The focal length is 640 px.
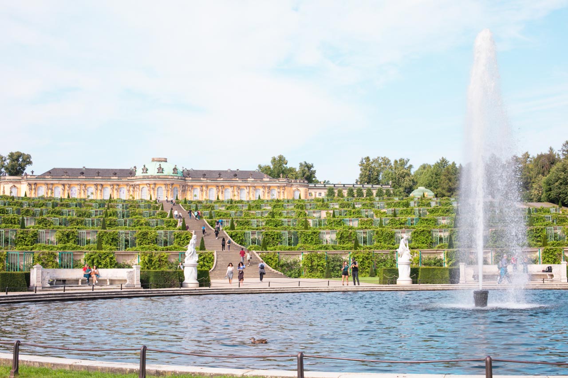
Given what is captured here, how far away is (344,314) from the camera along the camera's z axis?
2236 cm

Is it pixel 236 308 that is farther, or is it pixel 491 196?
pixel 491 196

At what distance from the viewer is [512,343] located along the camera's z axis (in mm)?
16234

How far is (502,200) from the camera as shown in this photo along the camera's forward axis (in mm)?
36156

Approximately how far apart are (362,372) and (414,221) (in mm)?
45457

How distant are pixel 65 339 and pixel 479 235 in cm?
1687

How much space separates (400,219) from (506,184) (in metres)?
27.7

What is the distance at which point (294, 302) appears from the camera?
88.1 ft

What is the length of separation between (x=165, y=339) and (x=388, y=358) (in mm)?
6170

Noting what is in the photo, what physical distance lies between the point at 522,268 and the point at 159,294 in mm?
19997

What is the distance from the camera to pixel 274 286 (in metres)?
34.5

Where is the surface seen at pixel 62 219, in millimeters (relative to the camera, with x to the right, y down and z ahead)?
(-19558, 2702, 56188)

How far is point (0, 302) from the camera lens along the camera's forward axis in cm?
2670

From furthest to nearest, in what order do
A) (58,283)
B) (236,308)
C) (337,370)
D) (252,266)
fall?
(252,266)
(58,283)
(236,308)
(337,370)

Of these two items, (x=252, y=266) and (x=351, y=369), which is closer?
(x=351, y=369)

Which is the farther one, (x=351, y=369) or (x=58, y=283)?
(x=58, y=283)

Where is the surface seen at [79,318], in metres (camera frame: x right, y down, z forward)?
(-6.92, 4.39, 21.56)

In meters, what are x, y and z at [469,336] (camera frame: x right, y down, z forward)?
(5.06, 4.02, 17.36)

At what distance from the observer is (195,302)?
27.5 m

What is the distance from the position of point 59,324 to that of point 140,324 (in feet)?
8.21

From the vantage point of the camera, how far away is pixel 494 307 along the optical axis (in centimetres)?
2395

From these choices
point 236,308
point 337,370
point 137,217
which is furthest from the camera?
point 137,217

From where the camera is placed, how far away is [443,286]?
3366 centimetres
